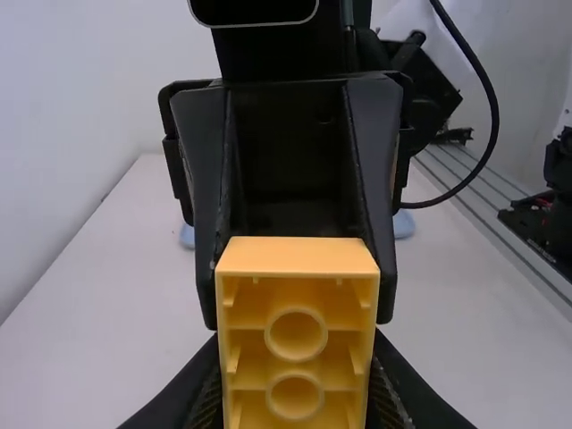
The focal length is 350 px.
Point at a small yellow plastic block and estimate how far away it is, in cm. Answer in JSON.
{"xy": [297, 298], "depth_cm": 7.2}
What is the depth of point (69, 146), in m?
0.61
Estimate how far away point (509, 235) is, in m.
0.52
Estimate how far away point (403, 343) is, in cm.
38.3
